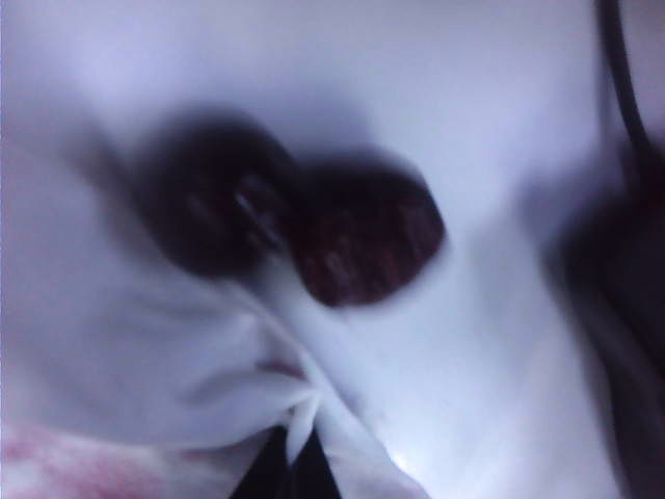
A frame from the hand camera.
[INFO] the spot at pixel (413, 173) observed depth (centimetres): 8.9
[INFO] the spot at pixel (547, 377) depth (centimetres): 11.5
[INFO] the spot at pixel (270, 266) to the spot at pixel (413, 173) straight line (centimetres): 3.4
[INFO] farther from viewpoint the spot at pixel (270, 266) vs the spot at pixel (569, 414): spot at pixel (569, 414)
[INFO] estimated depth of the spot at pixel (372, 436) (centimetres): 10.9
[INFO] the spot at pixel (574, 384) camera distance (centimetres): 11.8
[INFO] real distance the spot at pixel (372, 436) to the spot at pixel (569, 414) (centimetres): 5.2
